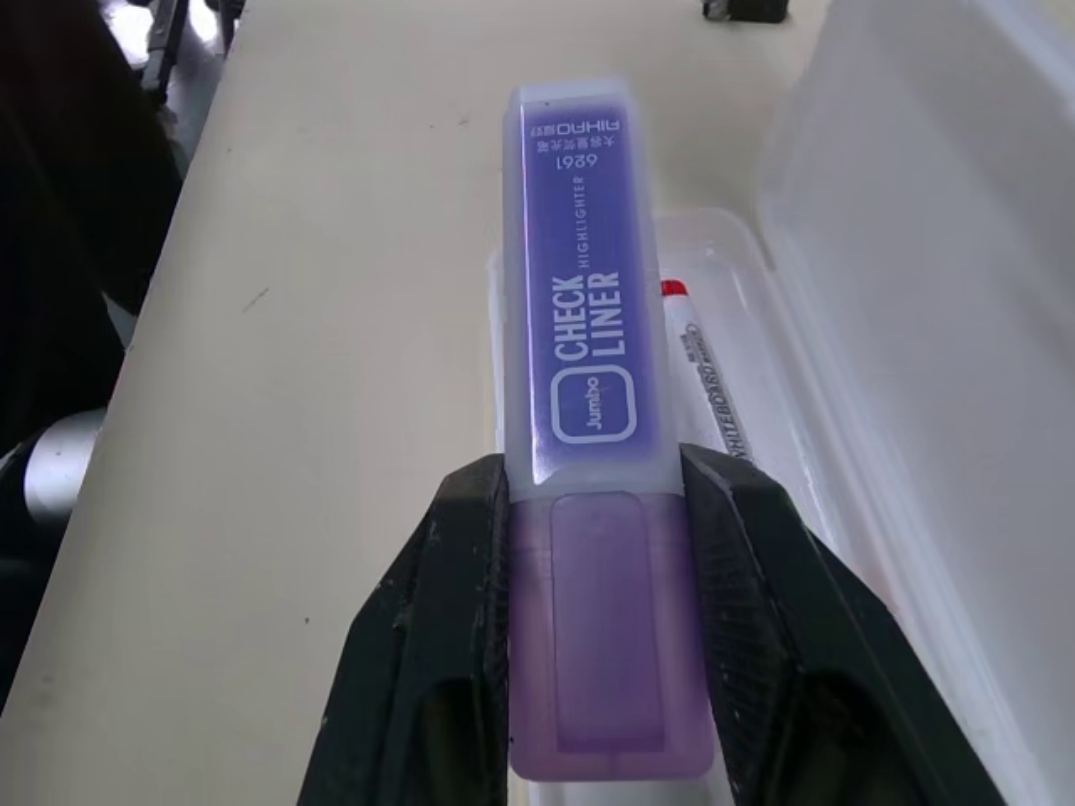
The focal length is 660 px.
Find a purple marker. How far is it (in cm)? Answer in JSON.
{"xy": [610, 706], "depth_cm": 7.8}
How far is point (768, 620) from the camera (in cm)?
6.1
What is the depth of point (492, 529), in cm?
7.4
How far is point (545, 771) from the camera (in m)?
0.078
